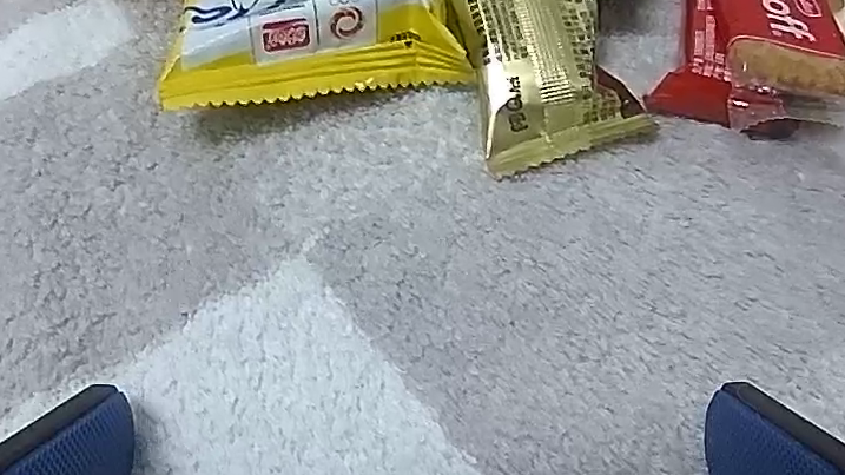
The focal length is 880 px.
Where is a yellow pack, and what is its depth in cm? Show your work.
Location: (355, 6)
Endpoints: (179, 24), (445, 0)
Apparent span = sqrt((445 - 179)^2 + (24 - 0)^2) = 267 px
True span ≈ 6.2 cm
Distance from the camera = focal length * true span / apparent span = 880 * 6.2 / 267 = 20.4 cm
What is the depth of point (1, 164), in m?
0.195
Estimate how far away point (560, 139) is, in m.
0.196
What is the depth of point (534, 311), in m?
0.169
